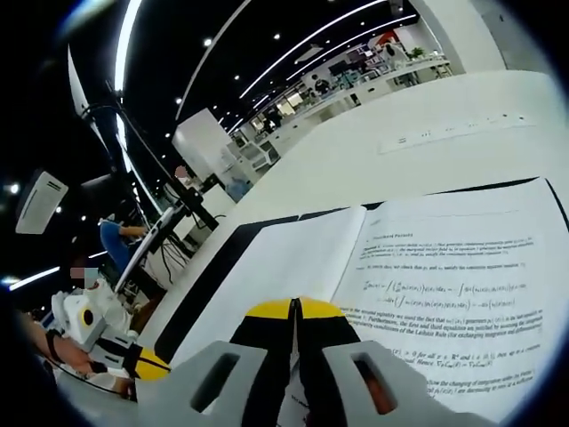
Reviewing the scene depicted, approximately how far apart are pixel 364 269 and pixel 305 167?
342 millimetres

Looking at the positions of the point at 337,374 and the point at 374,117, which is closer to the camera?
the point at 337,374

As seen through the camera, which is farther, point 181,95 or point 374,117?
point 181,95

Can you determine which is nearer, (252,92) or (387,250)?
(387,250)

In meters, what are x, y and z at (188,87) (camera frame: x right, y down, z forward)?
(-2.014, -2.532, 2.586)

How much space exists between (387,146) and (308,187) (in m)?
0.153

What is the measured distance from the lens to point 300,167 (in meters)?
0.455

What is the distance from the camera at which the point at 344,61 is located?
3.796m

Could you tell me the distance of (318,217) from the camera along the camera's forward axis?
0.731 ft

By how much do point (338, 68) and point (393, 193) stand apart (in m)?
5.882

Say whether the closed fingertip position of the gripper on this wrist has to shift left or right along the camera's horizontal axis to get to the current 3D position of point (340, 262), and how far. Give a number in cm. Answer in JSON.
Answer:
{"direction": "right", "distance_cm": 3.5}

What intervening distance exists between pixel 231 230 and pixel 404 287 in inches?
14.74

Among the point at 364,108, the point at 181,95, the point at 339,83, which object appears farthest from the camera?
the point at 339,83

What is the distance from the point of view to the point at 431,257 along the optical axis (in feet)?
0.302

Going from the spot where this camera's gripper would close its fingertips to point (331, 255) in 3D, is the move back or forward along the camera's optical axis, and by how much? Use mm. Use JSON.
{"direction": "forward", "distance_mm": 31}

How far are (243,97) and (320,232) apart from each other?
597.0cm

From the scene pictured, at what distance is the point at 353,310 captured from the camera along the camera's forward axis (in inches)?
4.08

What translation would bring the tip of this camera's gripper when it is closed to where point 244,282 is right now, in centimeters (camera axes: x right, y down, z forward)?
(-6.2, 1.7, 8.9)

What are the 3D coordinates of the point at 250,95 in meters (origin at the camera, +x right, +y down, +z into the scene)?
(-1.246, -3.678, 4.704)

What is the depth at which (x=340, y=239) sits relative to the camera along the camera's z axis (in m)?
0.163

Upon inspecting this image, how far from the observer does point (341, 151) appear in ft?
1.192

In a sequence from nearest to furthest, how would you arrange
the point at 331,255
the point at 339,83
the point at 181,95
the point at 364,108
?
the point at 331,255
the point at 364,108
the point at 181,95
the point at 339,83

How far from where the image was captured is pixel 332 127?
24.98 inches

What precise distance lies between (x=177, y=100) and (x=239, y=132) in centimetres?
229.6

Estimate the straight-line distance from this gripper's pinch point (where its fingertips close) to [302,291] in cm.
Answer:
2.1

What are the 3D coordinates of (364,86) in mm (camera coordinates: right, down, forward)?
(840, -1525, 1679)

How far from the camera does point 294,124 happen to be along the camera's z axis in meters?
2.406
